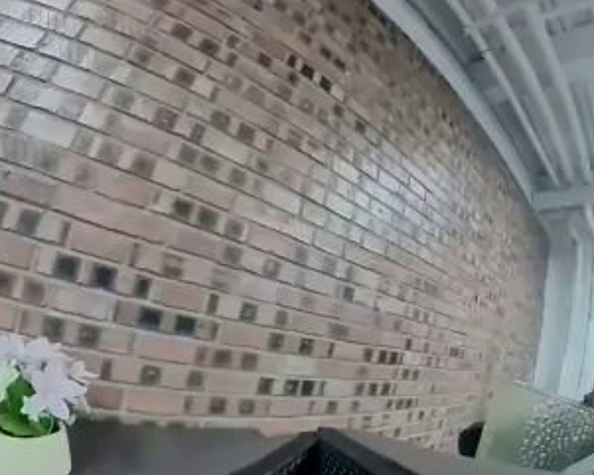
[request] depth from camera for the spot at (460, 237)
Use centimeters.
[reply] approx. 132.9 cm
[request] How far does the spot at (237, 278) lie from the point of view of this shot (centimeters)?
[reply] approx. 70.7 cm
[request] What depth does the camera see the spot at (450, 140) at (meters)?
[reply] approx. 1.343 m
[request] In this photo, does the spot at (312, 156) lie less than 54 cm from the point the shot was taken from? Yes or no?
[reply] no
